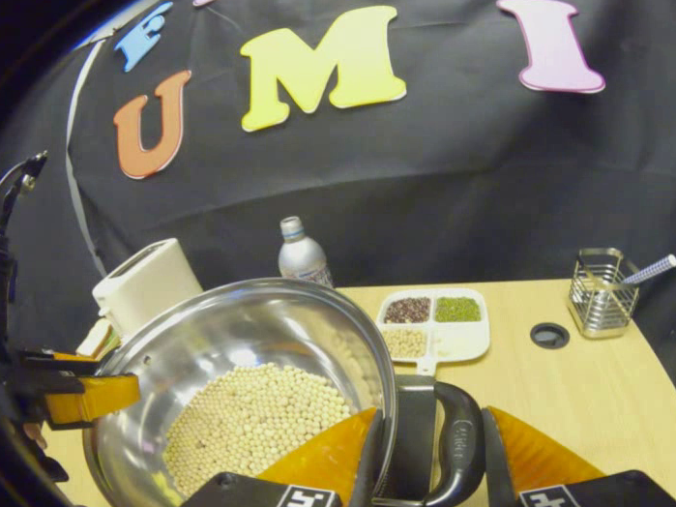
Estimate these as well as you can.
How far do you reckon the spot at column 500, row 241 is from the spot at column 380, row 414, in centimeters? Roughly 54.5 centimeters.
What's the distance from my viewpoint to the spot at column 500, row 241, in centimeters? The camera is 56.7 centimeters from the spot at column 500, row 241.
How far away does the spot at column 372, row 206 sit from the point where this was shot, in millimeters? About 621 millimeters from the camera.
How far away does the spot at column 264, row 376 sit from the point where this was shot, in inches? Its depth is about 10.2 inches.
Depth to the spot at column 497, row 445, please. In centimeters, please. Maybe 8.2 centimeters.
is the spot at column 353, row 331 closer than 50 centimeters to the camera Yep
